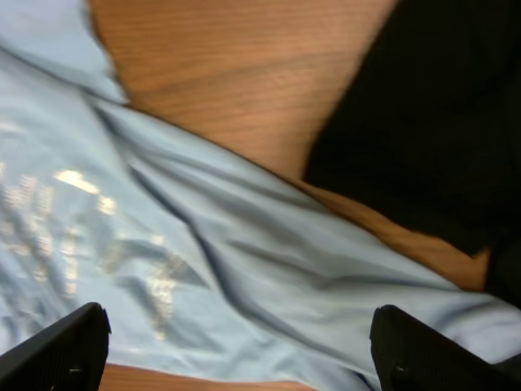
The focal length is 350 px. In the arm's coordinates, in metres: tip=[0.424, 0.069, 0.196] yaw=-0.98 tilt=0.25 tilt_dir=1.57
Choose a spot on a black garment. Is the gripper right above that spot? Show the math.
Black garment: at (453, 144)
Spot straight below the gripper: (292, 166)
Error right in the image ≈ 0.114 m
Error up in the image ≈ 0.022 m
Image right, in the arm's axes = (cos(yaw), sin(yaw)) = (cos(-0.98), sin(-0.98)) = (0.557, -0.830)
Image up, in the arm's axes = (-sin(yaw), cos(yaw)) = (0.830, 0.557)
Move = error right × image right + error up × image up = 0.114 × (0.557, -0.830) + 0.022 × (0.830, 0.557) = (0.082, -0.082) m
Goal = tip + move = (0.424, 0.069) + (0.082, -0.082) = (0.506, -0.013) m
Distance to move = √(0.082² + (-0.082)²) = 0.116 m
Lined up (within 0.02 m)? 0.116 ≥ 0.02, so no
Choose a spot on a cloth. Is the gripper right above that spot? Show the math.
Cloth: at (76, 205)
Spot straight below the gripper: (292, 166)
Error right in the image ≈ -0.210 m
Error up in the image ≈ -0.051 m
Image right, in the arm's axes = (cos(yaw), sin(yaw)) = (cos(-0.98), sin(-0.98)) = (0.557, -0.830)
Image up, in the arm's axes = (-sin(yaw), cos(yaw)) = (0.830, 0.557)
Move = error right × image right + error up × image up = -0.210 × (0.557, -0.830) + (-0.051) × (0.830, 0.557) = (-0.159, 0.146) m
Goal = tip + move = (0.424, 0.069) + (-0.159, 0.146) = (0.265, 0.215) m
Distance to move = √((-0.159)² + 0.146²) = 0.216 m
Lined up (within 0.02 m)? 0.216 ≥ 0.02, so no
